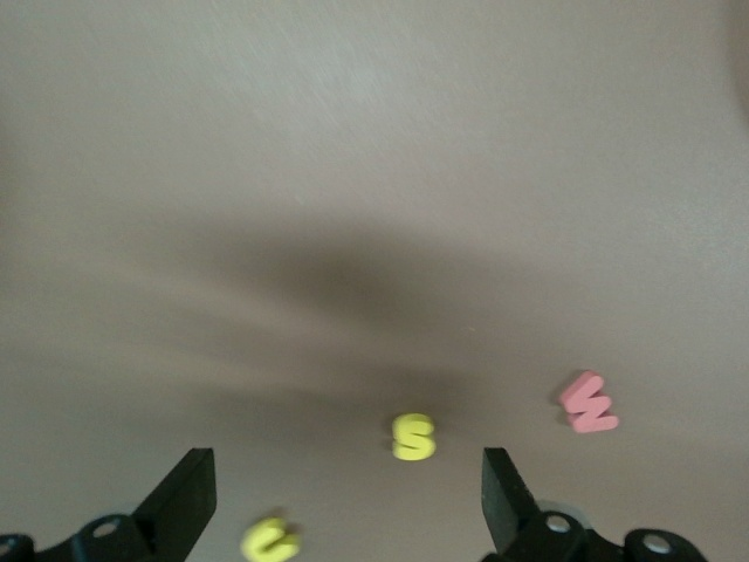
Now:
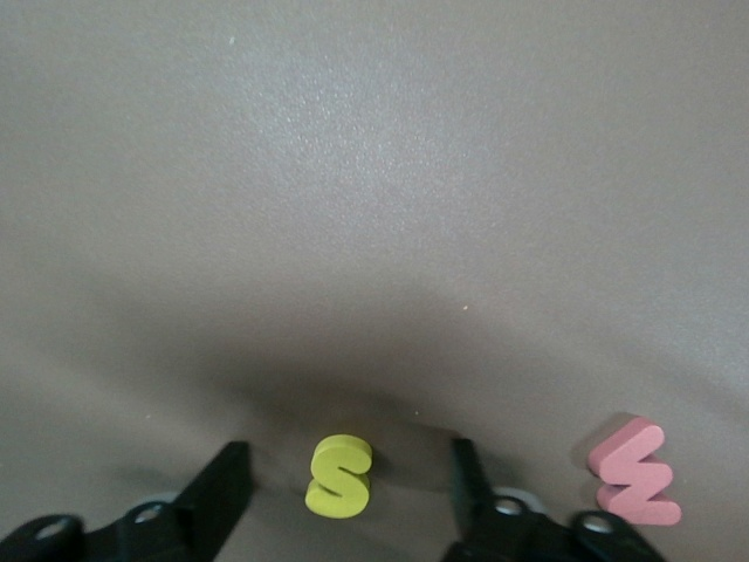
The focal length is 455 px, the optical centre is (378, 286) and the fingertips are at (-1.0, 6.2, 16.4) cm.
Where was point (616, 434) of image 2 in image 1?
[574, 383]
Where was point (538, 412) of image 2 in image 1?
[524, 378]
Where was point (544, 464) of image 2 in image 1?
[532, 407]
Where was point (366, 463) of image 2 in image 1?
[427, 428]
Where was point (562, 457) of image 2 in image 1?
[543, 401]
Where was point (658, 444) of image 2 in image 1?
[600, 386]
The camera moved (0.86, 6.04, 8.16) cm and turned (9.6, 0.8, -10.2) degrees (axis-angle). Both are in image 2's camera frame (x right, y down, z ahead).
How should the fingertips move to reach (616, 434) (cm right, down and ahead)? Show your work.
In image 1: (574, 383)
Lens distortion: small
Without the rotation = (574, 383) rotated by (-9.6, -0.8, 10.2) degrees = (549, 501)
Parallax in x = 549 - 616 = -67 px
Pixels from centre = 549 - 378 = 171 px
Depth = (focal length · move right - pixels from centre · move ahead) / parallax = (455 · 0.86 - 171 · 8.16) / (-67) = (391.3 - 1395.36) / (-67) = -1004.06 / (-67) = 15.0 cm
Right of the camera = (x - centre x) · depth / focal length = (616 - 378) · 15.0 / 455 = 7.8 cm
Down from the camera = (y - centre y) · depth / focal length = (434 - 286) · 15.0 / 455 = 4.9 cm
Offset = (right, down, depth) - fingertips = (7.8, 4.9, 15.0) - (-1.0, 6.2, 16.4) = (8.8, -1.3, -1.4) cm
Between the fingers? no
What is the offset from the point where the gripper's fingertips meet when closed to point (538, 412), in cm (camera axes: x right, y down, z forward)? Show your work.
In image 1: (524, 378)
Lens distortion: small
Without the rotation = (524, 378) rotated by (-9.6, -0.8, 10.2) degrees = (498, 486)
Parallax in y = 486 - 412 = 74 px
Pixels from centre = 486 - 286 = 200 px
Depth = (focal length · move down - pixels from centre · move ahead) / parallax = (455 · 6.04 - 200 · 8.16) / 74 = (2748.2 - 1632) / 74 = 1116.2 / 74 = 15.1 cm
Right of the camera = (x - centre x) · depth / focal length = (538 - 378) · 15.1 / 455 = 5.3 cm
Down from the camera = (y - centre y) · depth / focal length = (412 - 286) · 15.1 / 455 = 4.2 cm
Offset = (right, down, depth) - fingertips = (5.3, 4.2, 15.1) - (-1.0, 6.2, 16.4) = (6.3, -2.0, -1.3) cm
Between the fingers? no
